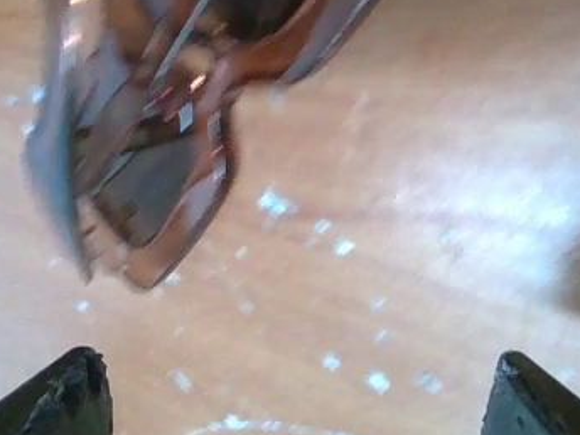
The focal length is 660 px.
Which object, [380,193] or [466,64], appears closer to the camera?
[466,64]

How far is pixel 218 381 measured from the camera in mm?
192

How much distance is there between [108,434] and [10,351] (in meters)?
0.252

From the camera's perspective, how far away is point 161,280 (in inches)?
7.15

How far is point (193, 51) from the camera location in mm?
122

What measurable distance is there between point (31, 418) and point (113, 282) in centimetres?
13.5

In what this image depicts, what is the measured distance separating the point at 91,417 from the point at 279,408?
0.095 m

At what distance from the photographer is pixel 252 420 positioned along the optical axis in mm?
192

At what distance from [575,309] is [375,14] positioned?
0.175 ft

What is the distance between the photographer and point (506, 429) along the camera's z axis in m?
0.089

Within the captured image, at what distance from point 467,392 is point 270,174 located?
5.5cm

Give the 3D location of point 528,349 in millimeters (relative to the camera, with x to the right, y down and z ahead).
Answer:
(39, 22, 111)

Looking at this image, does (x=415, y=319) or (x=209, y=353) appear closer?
(x=415, y=319)

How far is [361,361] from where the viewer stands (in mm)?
143

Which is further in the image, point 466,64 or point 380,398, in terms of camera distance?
point 380,398

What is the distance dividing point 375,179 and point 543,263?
3.0 centimetres

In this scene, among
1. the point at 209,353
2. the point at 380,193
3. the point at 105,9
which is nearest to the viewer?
the point at 380,193

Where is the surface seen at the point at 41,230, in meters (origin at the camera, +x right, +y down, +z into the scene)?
(-0.082, 0.004, 0.220)

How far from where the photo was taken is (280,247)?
0.458 feet

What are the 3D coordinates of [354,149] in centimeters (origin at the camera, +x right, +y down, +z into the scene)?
(1.1, -1.2, 11.1)

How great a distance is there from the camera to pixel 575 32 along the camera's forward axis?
0.256ft

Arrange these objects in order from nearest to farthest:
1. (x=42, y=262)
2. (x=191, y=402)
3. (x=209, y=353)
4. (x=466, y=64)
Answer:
(x=466, y=64) → (x=209, y=353) → (x=191, y=402) → (x=42, y=262)

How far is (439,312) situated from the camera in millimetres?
120
